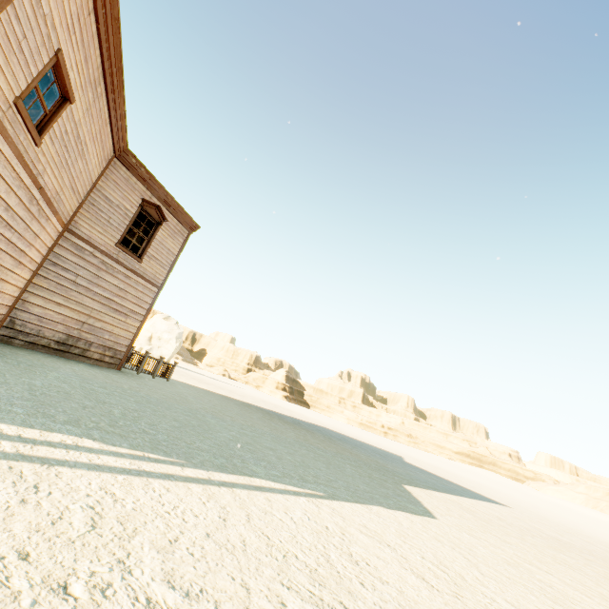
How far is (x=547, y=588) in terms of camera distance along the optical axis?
167 inches

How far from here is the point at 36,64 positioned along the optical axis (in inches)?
200

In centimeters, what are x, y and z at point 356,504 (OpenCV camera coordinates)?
(85, 329, 501)

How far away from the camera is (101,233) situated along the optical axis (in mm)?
10375

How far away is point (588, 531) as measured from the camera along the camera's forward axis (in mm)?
16688

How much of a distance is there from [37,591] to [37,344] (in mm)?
10492

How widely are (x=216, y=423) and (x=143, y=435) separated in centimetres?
356

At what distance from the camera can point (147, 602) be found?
161 cm

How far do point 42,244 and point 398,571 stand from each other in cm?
1069

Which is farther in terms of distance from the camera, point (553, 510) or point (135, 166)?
point (553, 510)

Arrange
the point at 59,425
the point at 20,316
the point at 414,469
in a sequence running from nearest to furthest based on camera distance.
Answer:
the point at 59,425 < the point at 20,316 < the point at 414,469

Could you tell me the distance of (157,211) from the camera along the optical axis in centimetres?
1220

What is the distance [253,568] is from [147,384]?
10234 millimetres

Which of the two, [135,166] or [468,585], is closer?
[468,585]

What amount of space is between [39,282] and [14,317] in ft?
3.80

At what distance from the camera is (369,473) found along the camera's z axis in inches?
353

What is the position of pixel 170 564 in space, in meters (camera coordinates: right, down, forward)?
(-0.86, 1.68, 1.96)

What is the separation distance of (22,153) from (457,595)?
942 cm

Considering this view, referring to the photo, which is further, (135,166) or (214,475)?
(135,166)

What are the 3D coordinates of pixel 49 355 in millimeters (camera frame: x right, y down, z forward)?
(-7909, 1582, 9461)

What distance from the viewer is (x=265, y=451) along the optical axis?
262 inches

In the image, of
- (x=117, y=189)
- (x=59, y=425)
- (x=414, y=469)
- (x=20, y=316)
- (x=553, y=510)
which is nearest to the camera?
(x=59, y=425)

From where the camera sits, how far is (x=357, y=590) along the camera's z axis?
2.45m
